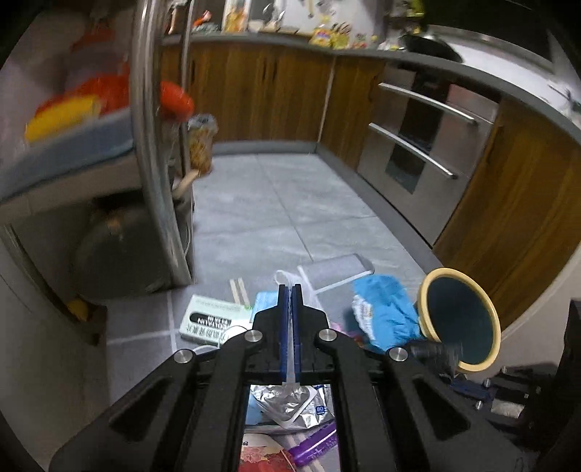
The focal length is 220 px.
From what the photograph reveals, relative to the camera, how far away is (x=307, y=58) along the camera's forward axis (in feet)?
3.383

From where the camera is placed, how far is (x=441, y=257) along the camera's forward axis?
69.6cm

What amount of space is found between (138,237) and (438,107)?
97.3cm

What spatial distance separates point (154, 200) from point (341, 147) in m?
1.212

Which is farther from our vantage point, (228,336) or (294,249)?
(294,249)

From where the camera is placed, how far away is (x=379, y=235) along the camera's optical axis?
937mm

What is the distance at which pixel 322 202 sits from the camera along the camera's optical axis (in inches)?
41.88

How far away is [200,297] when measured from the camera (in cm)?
32.9

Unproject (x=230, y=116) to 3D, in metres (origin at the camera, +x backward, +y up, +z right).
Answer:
(-1.168, 0.727, -0.343)

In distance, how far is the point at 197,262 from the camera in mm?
692

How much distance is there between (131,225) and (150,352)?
32.8cm

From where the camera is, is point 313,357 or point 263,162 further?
point 263,162

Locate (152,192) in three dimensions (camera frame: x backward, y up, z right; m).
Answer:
(-0.233, 0.055, -0.165)

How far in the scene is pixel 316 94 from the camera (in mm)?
1222

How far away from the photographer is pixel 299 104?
1.241 metres

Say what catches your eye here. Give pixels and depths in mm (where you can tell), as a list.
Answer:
- blue wrapper (384,309): 352 mm
- silver foil pouch (286,403): 219 mm
- white box (214,320): 305 mm
- oven (417,153): 685 mm
- purple wrapper (316,444)

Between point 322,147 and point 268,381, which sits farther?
point 322,147

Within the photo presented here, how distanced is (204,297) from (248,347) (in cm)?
31.2
